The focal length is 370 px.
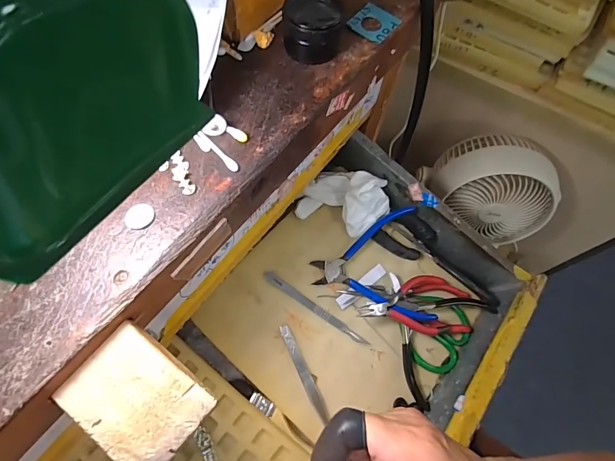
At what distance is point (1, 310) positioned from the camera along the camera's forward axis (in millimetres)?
177

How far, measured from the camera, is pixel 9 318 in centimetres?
17.6

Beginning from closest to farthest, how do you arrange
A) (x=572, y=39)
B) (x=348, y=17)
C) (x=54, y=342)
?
(x=54, y=342) < (x=348, y=17) < (x=572, y=39)

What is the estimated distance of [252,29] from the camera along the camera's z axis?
0.837 ft

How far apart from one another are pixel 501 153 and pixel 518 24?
0.187 metres

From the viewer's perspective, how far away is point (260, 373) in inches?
15.39

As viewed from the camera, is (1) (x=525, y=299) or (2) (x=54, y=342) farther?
(1) (x=525, y=299)

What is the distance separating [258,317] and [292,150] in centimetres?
22.0

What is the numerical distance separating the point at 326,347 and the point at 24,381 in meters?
0.293

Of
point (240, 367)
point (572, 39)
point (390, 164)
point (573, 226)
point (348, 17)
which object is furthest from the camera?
point (573, 226)

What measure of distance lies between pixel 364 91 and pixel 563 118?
0.482m

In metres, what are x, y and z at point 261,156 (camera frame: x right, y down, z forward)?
(-0.028, -0.045, 0.223)

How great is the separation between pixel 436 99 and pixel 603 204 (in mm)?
371

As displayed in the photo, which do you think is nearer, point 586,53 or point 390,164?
point 390,164

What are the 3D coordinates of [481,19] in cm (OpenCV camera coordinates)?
(26.3, -31.9, 54.6)

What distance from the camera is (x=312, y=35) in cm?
24.6

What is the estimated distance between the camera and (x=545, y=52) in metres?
0.539

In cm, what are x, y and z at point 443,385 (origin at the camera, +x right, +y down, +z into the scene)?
(15.5, 17.6, 42.2)

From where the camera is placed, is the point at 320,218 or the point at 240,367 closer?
the point at 240,367

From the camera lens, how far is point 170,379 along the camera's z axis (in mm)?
183

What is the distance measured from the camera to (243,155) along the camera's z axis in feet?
0.724

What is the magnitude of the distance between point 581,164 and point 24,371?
0.804m

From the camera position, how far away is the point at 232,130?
224 millimetres
